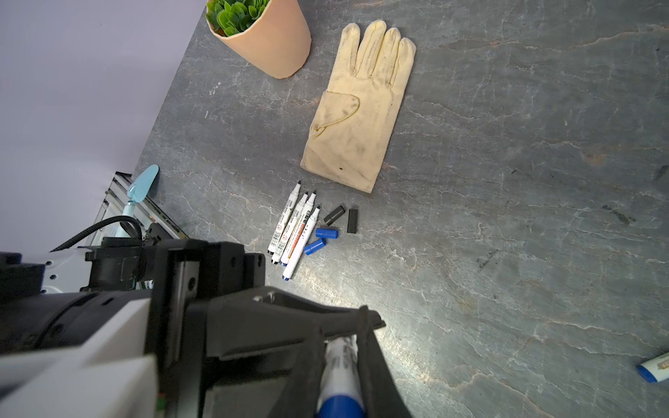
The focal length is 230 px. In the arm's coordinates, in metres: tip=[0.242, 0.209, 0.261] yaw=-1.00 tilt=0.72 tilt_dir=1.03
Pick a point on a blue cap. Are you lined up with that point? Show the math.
Blue cap: pixel (340, 403)
Where the gripper would land if lowered vertically: (349, 321)
Offset right in the picture ≈ 0.014 m, ignoring height (the point only appears left of the landing spot because of the viewpoint)
Offset up in the picture ≈ -0.003 m
Picture right, in the arm's axes = (cos(yaw), sin(yaw)) = (cos(-1.00), sin(-1.00)) = (0.540, -0.841)
Picture up, in the arm's axes = (-sin(yaw), cos(yaw)) = (0.841, 0.540)
Move = offset right · picture right + offset up · picture up = 0.014 · (0.540, -0.841) + (-0.003) · (0.841, 0.540) = (0.005, -0.013) m
New position = tip + move = (0.242, 0.209) + (0.005, -0.013) = (0.247, 0.196) m
Distance to move = √(0.005² + (-0.013)²) = 0.014 m
Lined up (within 0.02 m)? 0.014 < 0.02, so yes
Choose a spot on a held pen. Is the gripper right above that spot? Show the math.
Held pen: pixel (340, 361)
Where the gripper would land if lowered vertically: (349, 321)
Offset right in the picture ≈ 0.009 m, ignoring height (the point only appears left of the landing spot because of the viewpoint)
Offset up in the picture ≈ -0.001 m
Picture right, in the arm's axes = (cos(yaw), sin(yaw)) = (cos(-1.00), sin(-1.00)) = (0.540, -0.841)
Picture up, in the arm's axes = (-sin(yaw), cos(yaw)) = (0.841, 0.540)
Move = offset right · picture right + offset up · picture up = 0.009 · (0.540, -0.841) + (-0.001) · (0.841, 0.540) = (0.004, -0.008) m
New position = tip + move = (0.242, 0.209) + (0.004, -0.008) = (0.246, 0.201) m
Distance to move = √(0.004² + (-0.008)²) = 0.009 m
Lined up (within 0.02 m)? 0.009 < 0.02, so yes
